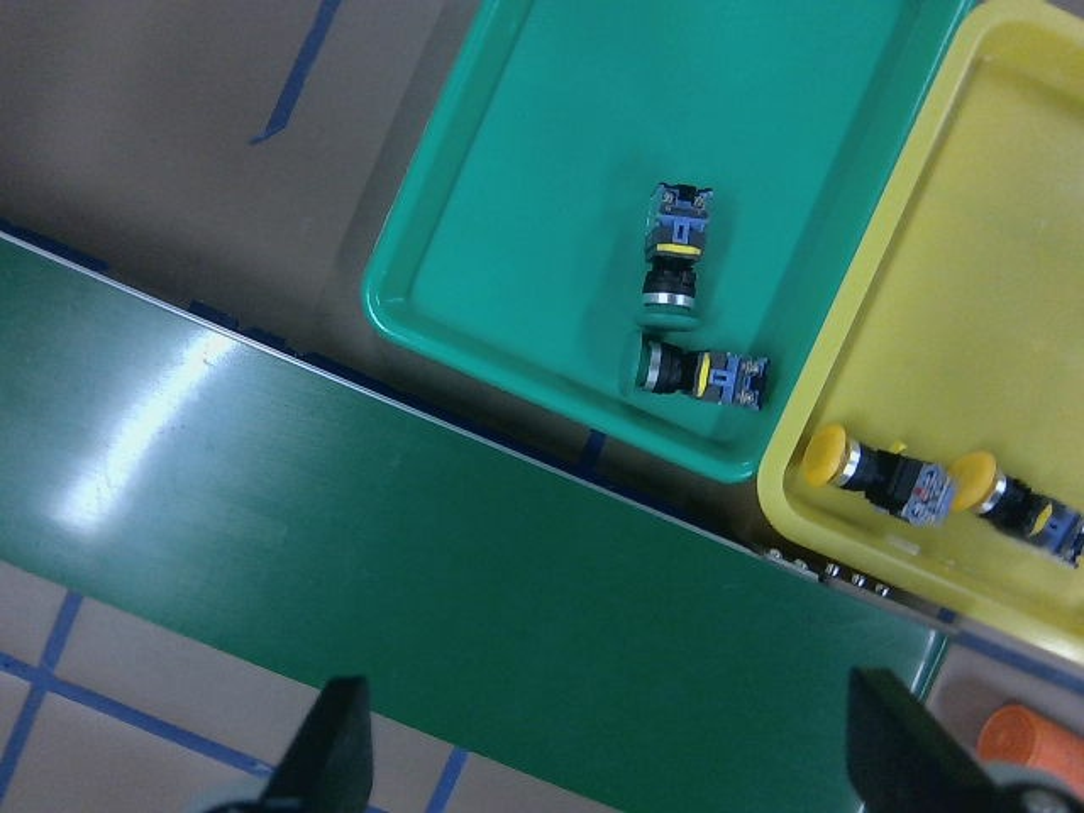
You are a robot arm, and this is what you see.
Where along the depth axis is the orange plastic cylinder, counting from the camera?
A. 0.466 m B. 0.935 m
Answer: A
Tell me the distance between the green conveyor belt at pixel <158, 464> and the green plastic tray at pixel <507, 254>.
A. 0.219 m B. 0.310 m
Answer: A
